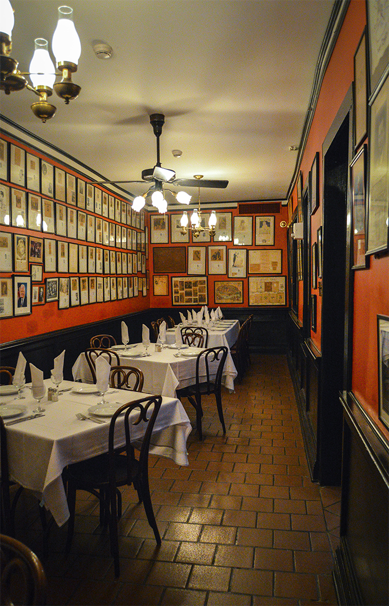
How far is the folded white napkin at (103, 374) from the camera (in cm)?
296.7
